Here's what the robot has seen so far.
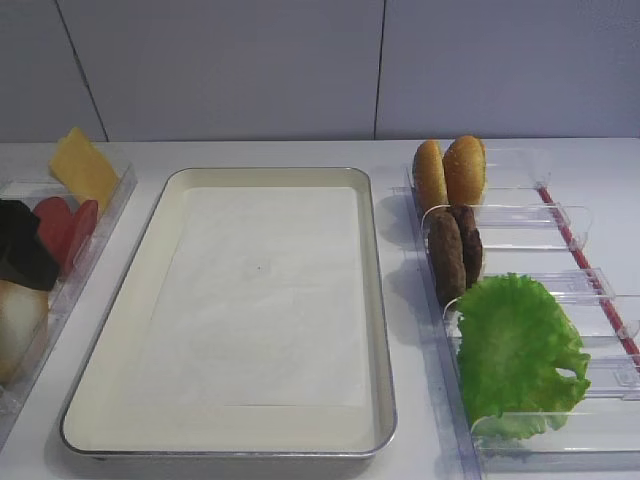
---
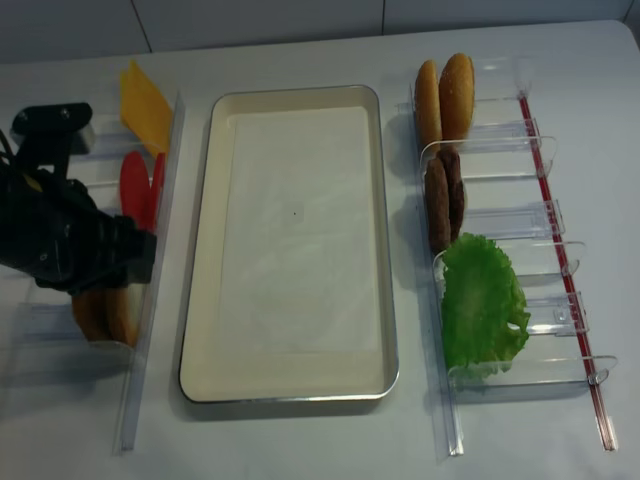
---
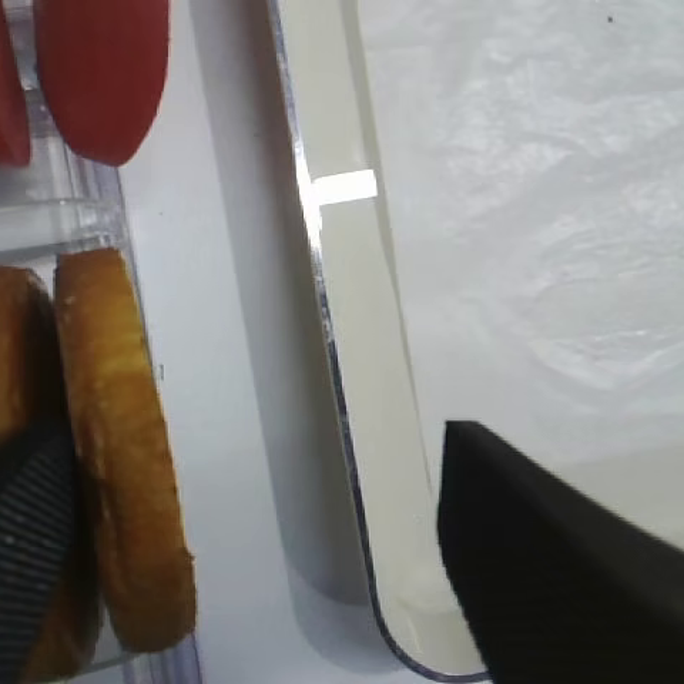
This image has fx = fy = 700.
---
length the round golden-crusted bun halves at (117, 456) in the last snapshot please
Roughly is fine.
8 centimetres

